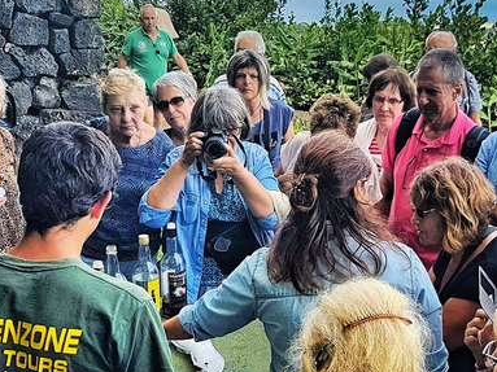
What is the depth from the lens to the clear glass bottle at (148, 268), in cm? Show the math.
Edges: (140, 234), (160, 312)
True span across the view ≈ 33.0 cm
Span in pixels = sqrt((160 - 140)^2 + (312 - 234)^2) = 81 px
Focal length ≈ 740 px
Depth = focal length * true span / span in pixels = 740 * 33.0 / 81 = 301.5 cm
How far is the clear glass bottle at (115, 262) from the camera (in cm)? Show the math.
Edges: (110, 244), (121, 280)
True span across the view ≈ 16.0 cm
Span in pixels = sqrt((121 - 110)^2 + (280 - 244)^2) = 38 px
Depth = focal length * true span / span in pixels = 740 * 16.0 / 38 = 311.6 cm
